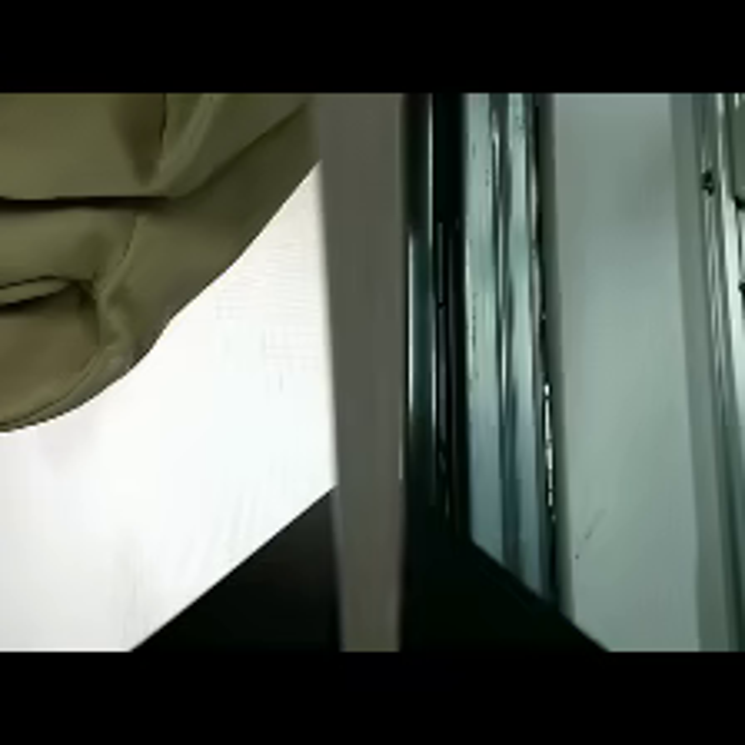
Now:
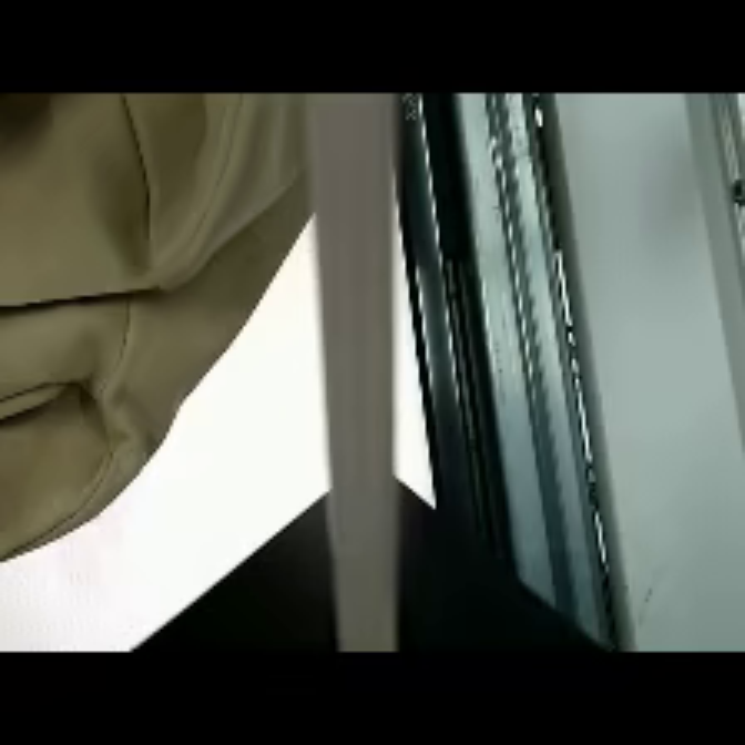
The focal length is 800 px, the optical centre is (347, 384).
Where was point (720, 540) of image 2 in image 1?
[659, 499]
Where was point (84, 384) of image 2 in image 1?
[86, 284]
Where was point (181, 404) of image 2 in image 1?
[171, 318]
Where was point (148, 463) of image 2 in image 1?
[133, 369]
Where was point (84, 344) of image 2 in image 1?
[92, 240]
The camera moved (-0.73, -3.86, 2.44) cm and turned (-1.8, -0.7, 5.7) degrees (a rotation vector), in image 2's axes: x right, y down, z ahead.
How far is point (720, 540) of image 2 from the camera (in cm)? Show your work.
In image 1: (659, 499)
Lens distortion: small
Without the rotation = (659, 499) rotated by (1.8, 0.7, -5.7) degrees = (678, 442)
Parallax in y = 442 - 540 = -98 px
Pixels from centre = 442 - 384 = 58 px
Depth = (focal length * move down - pixels from centre * move ahead) / parallax = (800 * (-3.86) - 58 * 2.44) / (-98) = (-3088 - 141.52) / (-98) = -3229.52 / (-98) = 33.0 cm
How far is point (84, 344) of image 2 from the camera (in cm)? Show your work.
In image 1: (92, 240)
Lens distortion: small
Without the rotation = (92, 240) rotated by (1.8, 0.7, -5.7) degrees = (87, 240)
Parallax in y = 240 - 344 = -104 px
Pixels from centre = 240 - 384 = -144 px
Depth = (focal length * move down - pixels from centre * move ahead) / parallax = (800 * (-3.86) - (-144) * 2.44) / (-104) = (-3088 - (-351.36)) / (-104) = -2736.64 / (-104) = 26.3 cm
